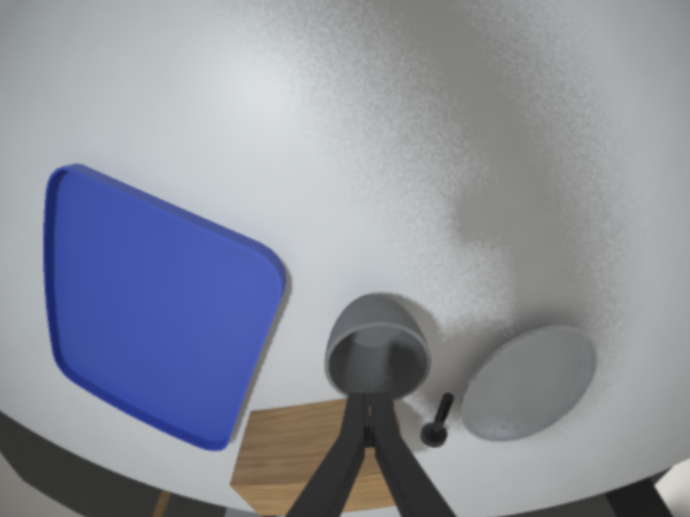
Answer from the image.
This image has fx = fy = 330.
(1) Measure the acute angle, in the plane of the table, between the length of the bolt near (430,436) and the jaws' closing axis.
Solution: 82 degrees
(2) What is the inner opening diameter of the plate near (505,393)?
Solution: 12.8 cm
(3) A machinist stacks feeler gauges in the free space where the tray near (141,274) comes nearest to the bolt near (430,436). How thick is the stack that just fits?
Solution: 14.2 cm
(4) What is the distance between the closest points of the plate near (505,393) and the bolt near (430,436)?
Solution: 0.6 cm
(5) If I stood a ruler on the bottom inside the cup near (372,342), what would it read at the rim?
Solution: 4.6 cm
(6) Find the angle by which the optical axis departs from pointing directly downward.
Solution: 21 degrees
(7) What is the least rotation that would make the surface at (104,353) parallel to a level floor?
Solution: 0 degrees
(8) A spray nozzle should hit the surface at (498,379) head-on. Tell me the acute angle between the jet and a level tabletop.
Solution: 90 degrees
